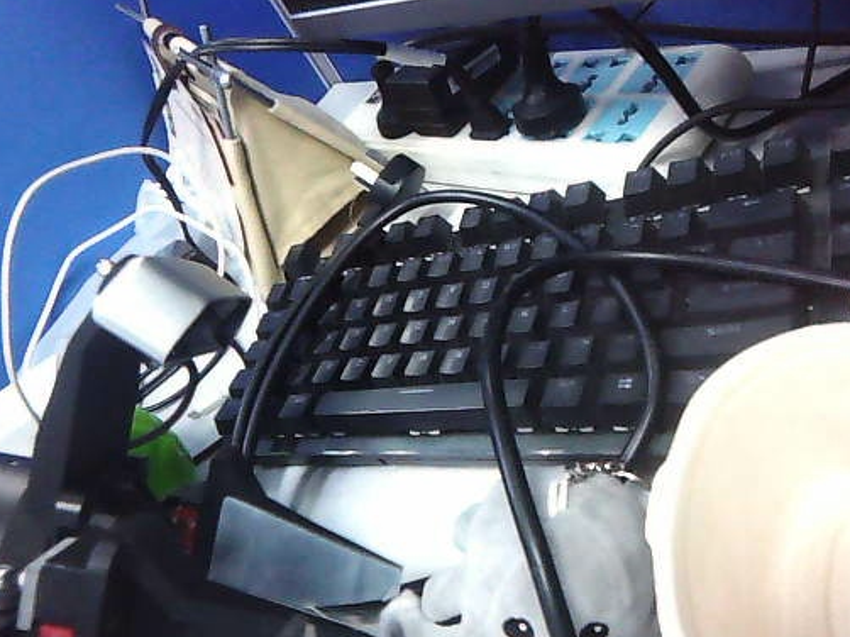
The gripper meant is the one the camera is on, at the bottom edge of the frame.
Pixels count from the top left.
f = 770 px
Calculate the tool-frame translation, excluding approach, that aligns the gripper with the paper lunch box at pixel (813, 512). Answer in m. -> 0.123 metres right, then 0.084 metres down
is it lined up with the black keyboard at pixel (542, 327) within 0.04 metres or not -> no
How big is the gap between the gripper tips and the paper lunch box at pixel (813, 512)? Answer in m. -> approx. 0.182 metres
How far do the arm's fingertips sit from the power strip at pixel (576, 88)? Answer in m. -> approx. 0.378 metres
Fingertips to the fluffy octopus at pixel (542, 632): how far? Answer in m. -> approx. 0.138 metres
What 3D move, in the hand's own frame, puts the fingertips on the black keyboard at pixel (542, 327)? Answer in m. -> 0.058 metres right, then 0.090 metres down, then 0.214 metres forward
